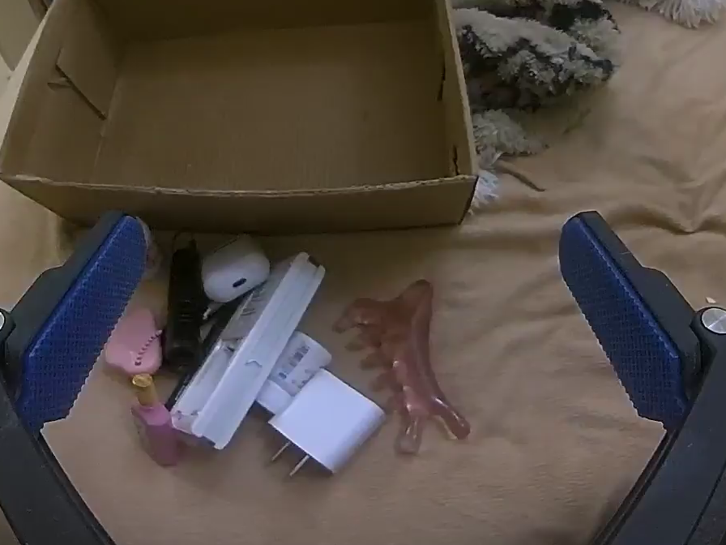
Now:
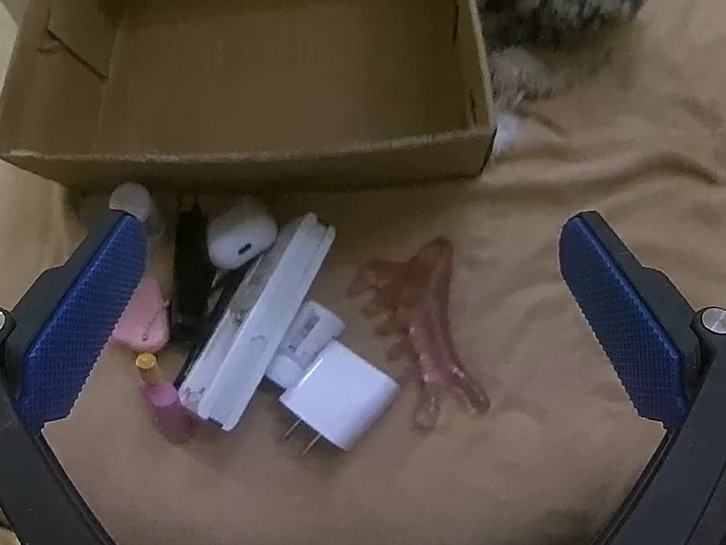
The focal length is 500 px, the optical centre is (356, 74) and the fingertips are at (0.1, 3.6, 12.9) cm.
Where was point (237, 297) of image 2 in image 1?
[229, 328]
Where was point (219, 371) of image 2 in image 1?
[213, 392]
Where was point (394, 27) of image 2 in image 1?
[383, 86]
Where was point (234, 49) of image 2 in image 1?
[232, 98]
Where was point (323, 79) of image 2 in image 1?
[316, 131]
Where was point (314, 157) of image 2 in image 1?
[310, 196]
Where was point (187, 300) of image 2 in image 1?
[181, 328]
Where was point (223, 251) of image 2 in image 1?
[217, 284]
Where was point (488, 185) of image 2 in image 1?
[468, 233]
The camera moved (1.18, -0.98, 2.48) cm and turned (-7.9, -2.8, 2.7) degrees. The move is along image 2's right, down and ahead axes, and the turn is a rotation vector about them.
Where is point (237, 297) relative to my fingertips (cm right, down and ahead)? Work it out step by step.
Same point in image 1: (229, 328)
Lens distortion: too large to triangulate
Estimated depth ≈ 24.1 cm
Right of the camera ≈ -6.3 cm
Down from the camera ≈ 11.8 cm
Offset = (right, down, depth) - fingertips = (-6.3, 11.8, 24.1) - (0.1, 3.6, 12.9) = (-6.4, 8.2, 11.2) cm
Would the fingertips close on that exact spot? no
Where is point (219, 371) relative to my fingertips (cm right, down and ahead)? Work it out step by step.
Same point in image 1: (213, 392)
Lens distortion: too large to triangulate
Estimated depth ≈ 20.2 cm
Right of the camera ≈ -6.6 cm
Down from the camera ≈ 14.1 cm
Offset = (right, down, depth) - fingertips = (-6.6, 14.1, 20.2) - (0.1, 3.6, 12.9) = (-6.7, 10.5, 7.3) cm
Would the fingertips close on that exact spot? no
